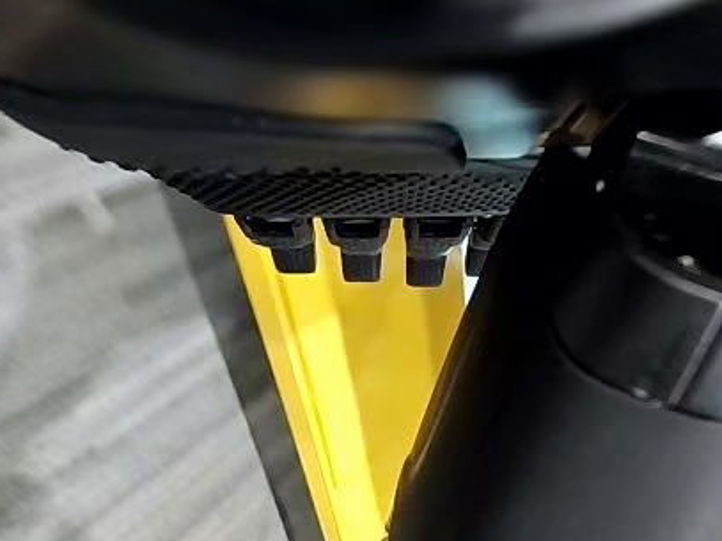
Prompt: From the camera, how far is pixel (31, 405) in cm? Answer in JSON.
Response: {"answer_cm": 63.8}

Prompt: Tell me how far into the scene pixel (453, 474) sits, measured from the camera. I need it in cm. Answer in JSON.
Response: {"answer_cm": 6.0}

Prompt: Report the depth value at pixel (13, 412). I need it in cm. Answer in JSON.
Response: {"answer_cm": 62.6}

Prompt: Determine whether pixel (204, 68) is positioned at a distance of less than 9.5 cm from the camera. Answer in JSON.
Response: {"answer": true}

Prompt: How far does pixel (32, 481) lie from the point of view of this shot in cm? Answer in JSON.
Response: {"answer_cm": 64.3}

